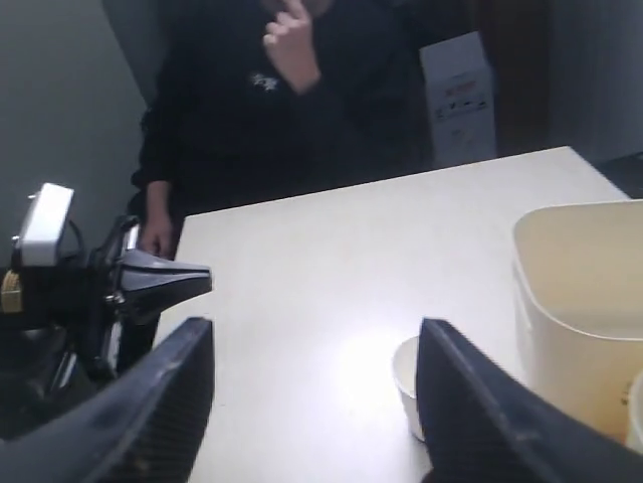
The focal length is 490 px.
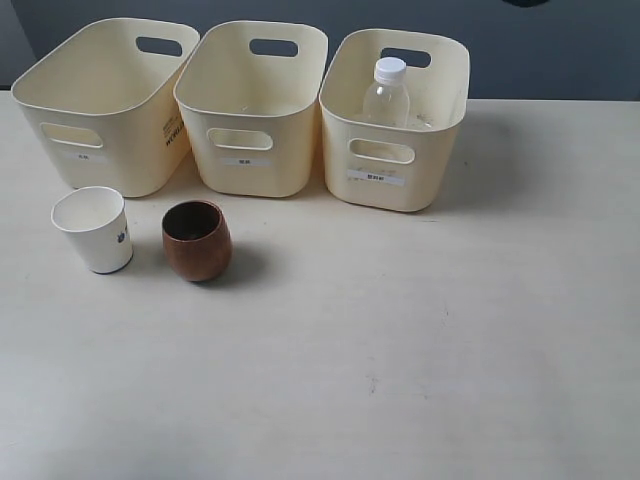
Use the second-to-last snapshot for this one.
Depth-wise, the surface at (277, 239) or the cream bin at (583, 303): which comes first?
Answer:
The cream bin at (583, 303)
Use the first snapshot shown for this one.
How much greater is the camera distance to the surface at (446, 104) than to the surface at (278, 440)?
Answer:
1.126 metres
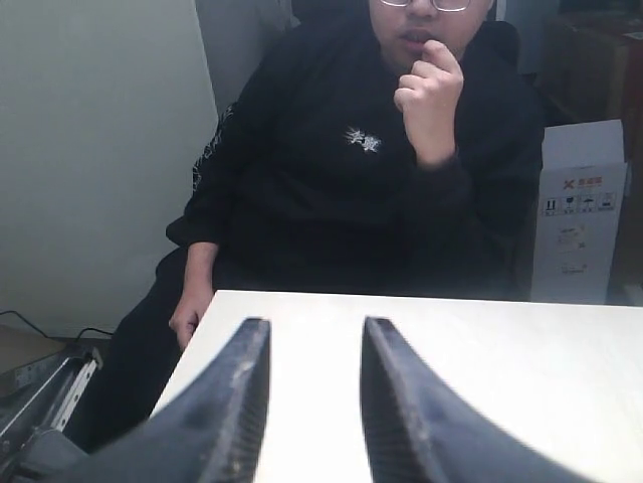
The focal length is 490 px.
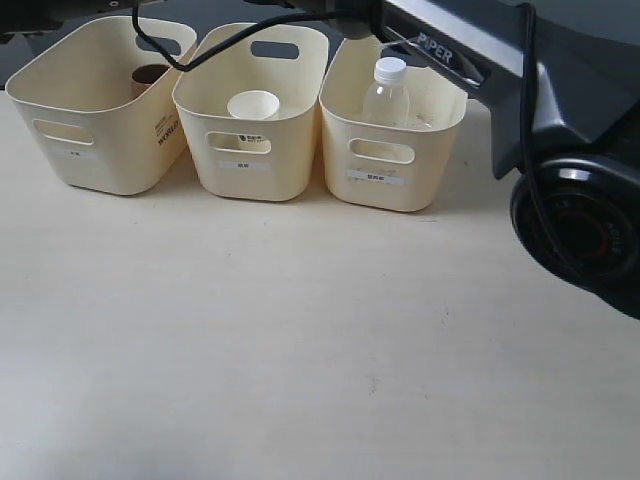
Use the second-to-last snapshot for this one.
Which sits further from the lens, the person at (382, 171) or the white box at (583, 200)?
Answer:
The white box
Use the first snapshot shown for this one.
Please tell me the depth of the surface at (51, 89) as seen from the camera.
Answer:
1.222 metres
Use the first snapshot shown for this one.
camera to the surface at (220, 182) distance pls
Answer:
1.067 metres
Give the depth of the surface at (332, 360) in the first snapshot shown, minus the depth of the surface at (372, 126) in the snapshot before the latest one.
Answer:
-0.199 metres
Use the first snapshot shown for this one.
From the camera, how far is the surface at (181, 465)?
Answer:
0.096 metres
